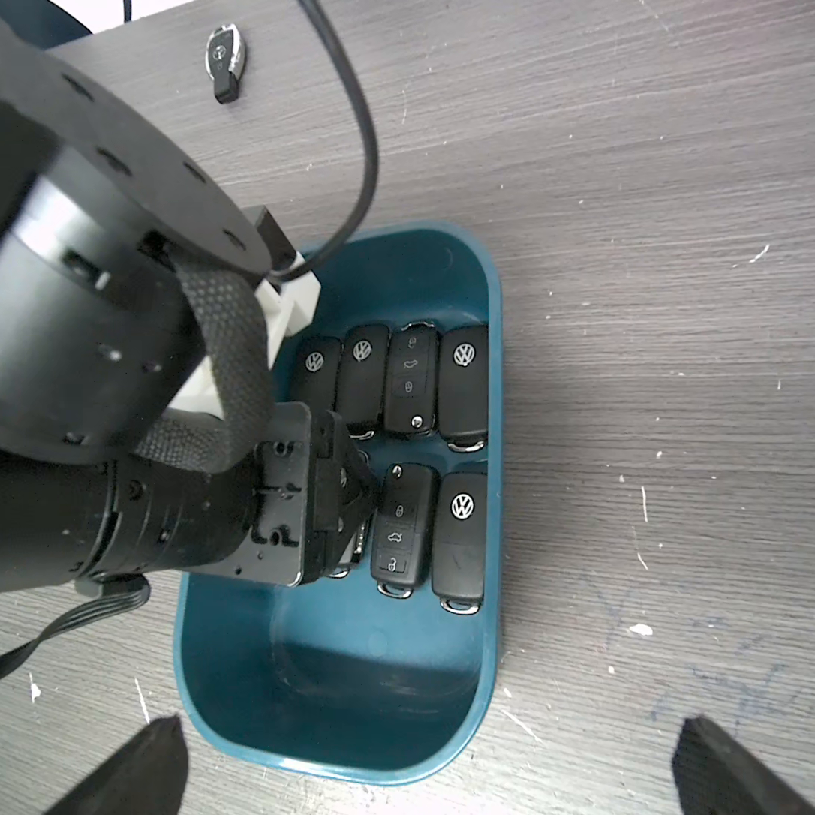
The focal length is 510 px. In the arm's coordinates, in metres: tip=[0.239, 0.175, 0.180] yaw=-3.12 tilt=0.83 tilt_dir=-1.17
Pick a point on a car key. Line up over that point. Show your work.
Car key: at (464, 345)
Spot straight below the gripper: (582, 665)
Error right in the picture ~ -0.051 m
Error up in the picture ~ 0.157 m
Picture right, in the arm's axes = (cos(yaw), sin(yaw)) = (cos(-3.12), sin(-3.12)) = (-1.000, -0.022)
Picture up, in the arm's axes = (-sin(yaw), cos(yaw)) = (0.022, -1.000)
Move = error right * picture right + error up * picture up = -0.051 * (-1.000, -0.022) + 0.157 * (0.022, -1.000) = (0.054, -0.156) m
Goal = tip + move = (0.239, 0.175) + (0.054, -0.156) = (0.293, 0.019) m
Length of the move = sqrt(0.054**2 + (-0.156)**2) = 0.165 m
Already lined up (within 0.02 m)? 0.165 >= 0.02, so no
